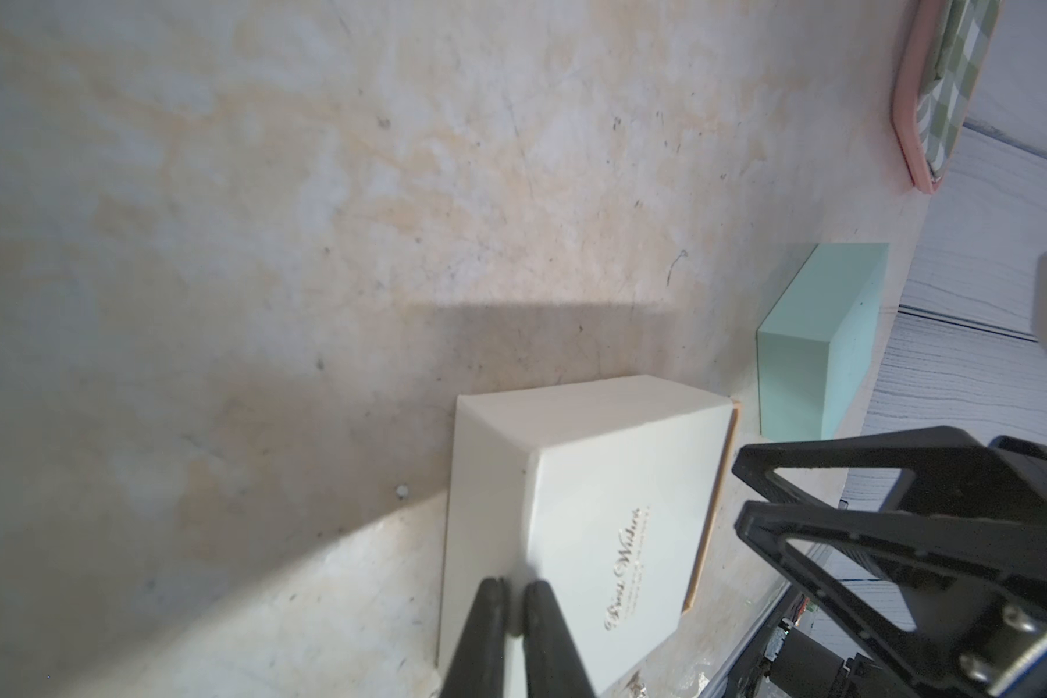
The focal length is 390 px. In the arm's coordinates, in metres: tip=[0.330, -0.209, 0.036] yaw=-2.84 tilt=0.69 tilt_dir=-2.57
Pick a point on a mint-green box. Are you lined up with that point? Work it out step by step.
Mint-green box: at (816, 335)
Where the gripper would land if lowered straight down: (467, 552)
Gap right in the image ≈ 0.208 m
Gap up in the image ≈ 0.032 m
Image right, in the arm's axes = (cos(yaw), sin(yaw)) = (cos(-2.84), sin(-2.84)) = (-0.955, -0.297)
Image up, in the arm's axes = (-sin(yaw), cos(yaw)) = (0.297, -0.955)
Move = gap right × image right + gap up × image up = 0.208 × (-0.955, -0.297) + 0.032 × (0.297, -0.955) = (-0.189, -0.092) m
New position = tip + move = (0.330, -0.209) + (-0.189, -0.092) = (0.141, -0.301) m
Length of the move = √((-0.189)² + (-0.092)²) = 0.210 m
Lined up (within 0.02 m)? 0.210 ≥ 0.02, so no
